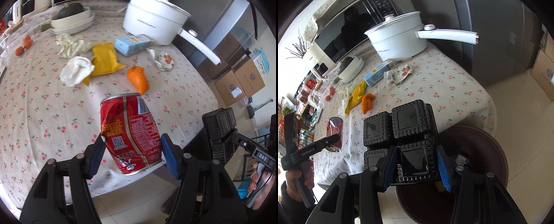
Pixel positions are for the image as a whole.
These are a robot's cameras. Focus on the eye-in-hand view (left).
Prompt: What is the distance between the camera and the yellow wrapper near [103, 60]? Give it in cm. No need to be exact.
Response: About 21cm.

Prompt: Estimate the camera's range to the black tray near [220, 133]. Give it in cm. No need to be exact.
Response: Maybe 13cm.

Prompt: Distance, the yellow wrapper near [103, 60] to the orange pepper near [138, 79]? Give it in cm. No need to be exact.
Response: Roughly 9cm.

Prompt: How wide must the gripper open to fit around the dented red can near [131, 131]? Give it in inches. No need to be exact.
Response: It's about 2in across.

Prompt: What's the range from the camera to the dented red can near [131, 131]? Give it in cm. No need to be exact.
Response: Around 10cm.

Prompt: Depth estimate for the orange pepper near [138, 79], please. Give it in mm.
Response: Roughly 199mm.

